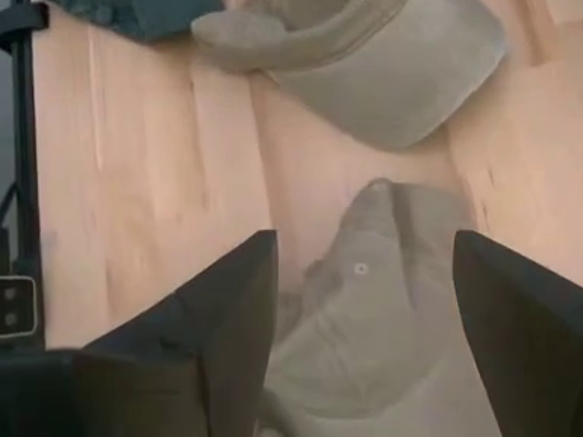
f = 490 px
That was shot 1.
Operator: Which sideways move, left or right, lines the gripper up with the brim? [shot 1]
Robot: Right
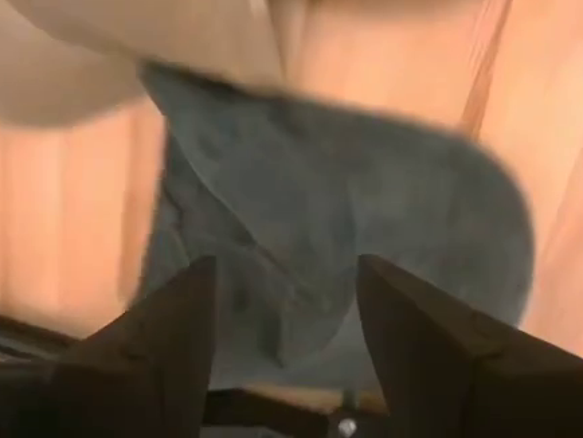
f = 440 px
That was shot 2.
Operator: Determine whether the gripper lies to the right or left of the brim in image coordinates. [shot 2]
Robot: Right
